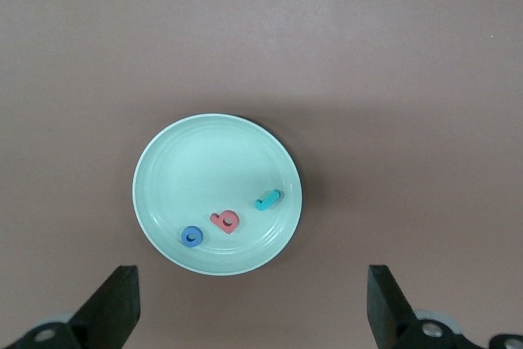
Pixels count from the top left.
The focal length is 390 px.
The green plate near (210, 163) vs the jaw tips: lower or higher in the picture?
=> Higher
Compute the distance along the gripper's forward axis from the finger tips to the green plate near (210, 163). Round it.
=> 30 cm
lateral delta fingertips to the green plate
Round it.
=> Left: 7 cm
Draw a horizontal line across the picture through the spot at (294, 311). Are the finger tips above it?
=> Yes
